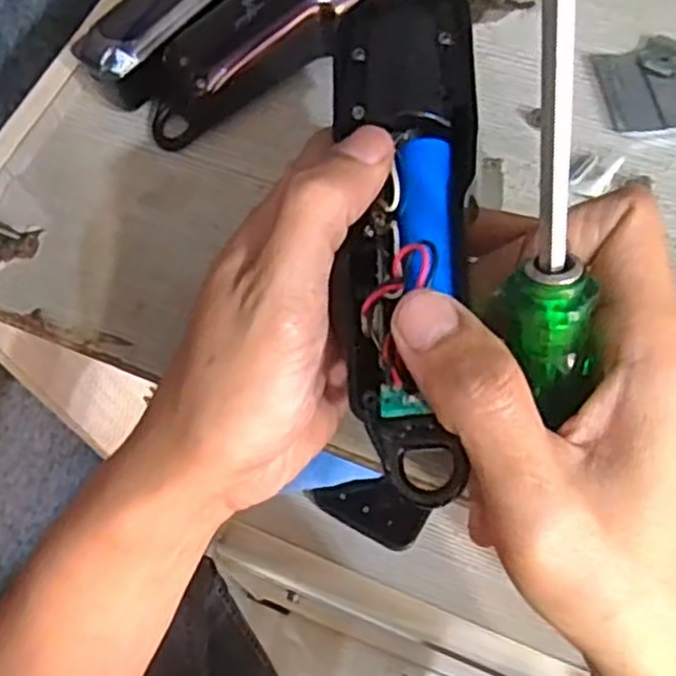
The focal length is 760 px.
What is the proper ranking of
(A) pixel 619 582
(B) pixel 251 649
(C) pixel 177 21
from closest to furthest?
(A) pixel 619 582 < (C) pixel 177 21 < (B) pixel 251 649

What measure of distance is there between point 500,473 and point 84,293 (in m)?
0.206

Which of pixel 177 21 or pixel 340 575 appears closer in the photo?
pixel 177 21

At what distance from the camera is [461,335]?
19.5cm

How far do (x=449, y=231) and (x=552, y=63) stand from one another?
70 millimetres

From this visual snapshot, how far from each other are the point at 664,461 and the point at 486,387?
0.052 meters

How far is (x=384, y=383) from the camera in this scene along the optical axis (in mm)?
211

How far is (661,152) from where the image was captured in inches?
12.99

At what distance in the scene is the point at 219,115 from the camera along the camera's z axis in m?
0.343

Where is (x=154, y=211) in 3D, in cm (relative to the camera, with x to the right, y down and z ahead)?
(-8.0, -5.5, 33.6)

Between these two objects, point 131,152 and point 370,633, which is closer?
point 131,152

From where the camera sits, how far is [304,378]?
22.3 cm

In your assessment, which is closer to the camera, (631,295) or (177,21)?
(631,295)

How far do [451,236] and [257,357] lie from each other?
0.217 feet

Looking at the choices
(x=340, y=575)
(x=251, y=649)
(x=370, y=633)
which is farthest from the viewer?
(x=370, y=633)

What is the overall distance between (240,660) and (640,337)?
24.13 inches

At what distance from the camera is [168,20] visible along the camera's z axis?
34.1 centimetres

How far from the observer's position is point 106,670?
0.903ft

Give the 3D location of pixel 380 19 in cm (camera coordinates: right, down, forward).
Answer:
(1.4, -10.5, 25.7)

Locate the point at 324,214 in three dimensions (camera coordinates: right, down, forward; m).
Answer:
(-0.004, -0.035, 0.217)

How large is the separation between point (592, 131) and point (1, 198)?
26.3 cm

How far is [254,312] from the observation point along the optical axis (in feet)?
0.712

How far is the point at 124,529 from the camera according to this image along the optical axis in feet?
0.793
